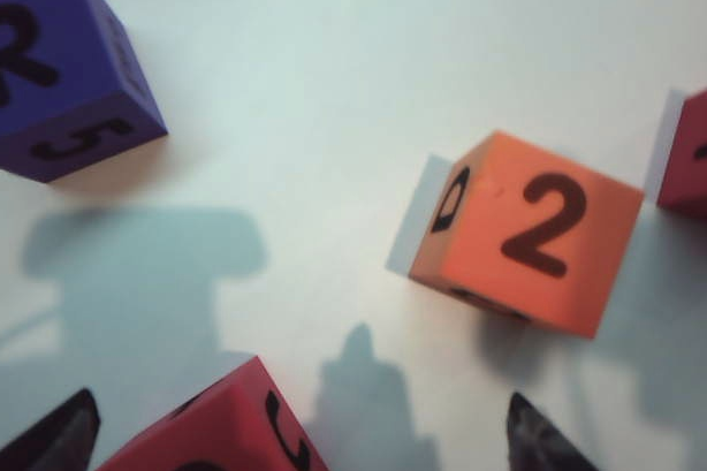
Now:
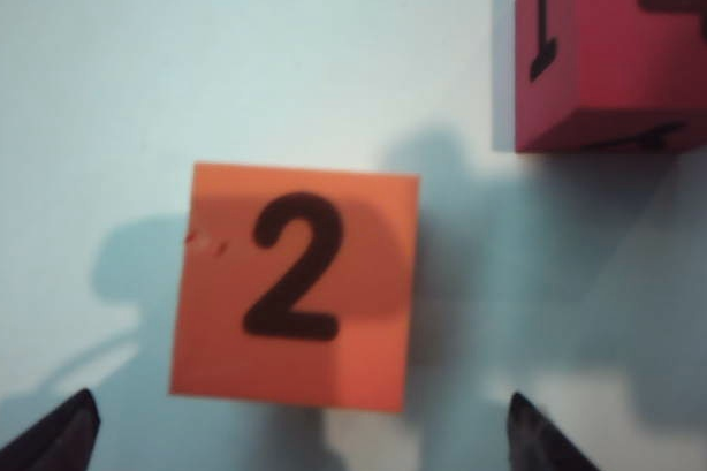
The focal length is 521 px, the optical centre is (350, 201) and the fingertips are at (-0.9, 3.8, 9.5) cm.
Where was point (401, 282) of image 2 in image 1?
[616, 256]
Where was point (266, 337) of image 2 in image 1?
[515, 261]
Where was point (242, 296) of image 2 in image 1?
[506, 228]
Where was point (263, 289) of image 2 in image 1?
[521, 229]
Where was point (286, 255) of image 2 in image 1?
[542, 212]
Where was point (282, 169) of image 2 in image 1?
[553, 155]
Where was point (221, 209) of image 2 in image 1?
[506, 166]
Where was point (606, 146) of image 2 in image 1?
out of view
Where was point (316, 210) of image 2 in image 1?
[570, 189]
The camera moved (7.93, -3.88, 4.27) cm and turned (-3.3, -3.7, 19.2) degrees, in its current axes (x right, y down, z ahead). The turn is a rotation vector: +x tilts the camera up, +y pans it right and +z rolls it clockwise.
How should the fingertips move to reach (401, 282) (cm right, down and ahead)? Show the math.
In image 1: (616, 256)
Lens distortion: small
Corrected for the turn = (616, 256) rotated by (3.3, 3.7, -19.2) degrees = (658, 128)
Parallax in x = 658 - 401 = 257 px
Pixels from centre = 658 - 350 = 308 px
Depth = (focal length * move right - pixels from centre * move ahead) / parallax = (521 * 7.93 - 308 * 4.27) / 257 = (4131.53 - 1315.16) / 257 = 2816.37 / 257 = 11.0 cm
Right of the camera = (x - centre x) * depth / focal length = (401 - 350) * 11.0 / 521 = 1.1 cm
Down from the camera = (y - centre y) * depth / focal length = (282 - 201) * 11.0 / 521 = 1.7 cm
Offset = (right, down, depth) - fingertips = (1.1, 1.7, 11.0) - (-0.9, 3.8, 9.5) = (2.0, -2.1, 1.5) cm
Would closing now pinch that exact spot? no
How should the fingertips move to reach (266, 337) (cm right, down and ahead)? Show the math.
In image 1: (515, 261)
Lens distortion: small
Corrected for the turn = (515, 261) rotated by (3.3, 3.7, -19.2) degrees = (558, 168)
Parallax in x = 558 - 266 = 292 px
Pixels from centre = 558 - 350 = 208 px
Depth = (focal length * move right - pixels from centre * move ahead) / parallax = (521 * 7.93 - 208 * 4.27) / 292 = (4131.53 - 888.16) / 292 = 3243.37 / 292 = 11.1 cm
Right of the camera = (x - centre x) * depth / focal length = (266 - 350) * 11.1 / 521 = -1.8 cm
Down from the camera = (y - centre y) * depth / focal length = (337 - 201) * 11.1 / 521 = 2.9 cm
Offset = (right, down, depth) - fingertips = (-1.8, 2.9, 11.1) - (-0.9, 3.8, 9.5) = (-0.9, -0.9, 1.6) cm
Would closing now pinch that exact spot? no
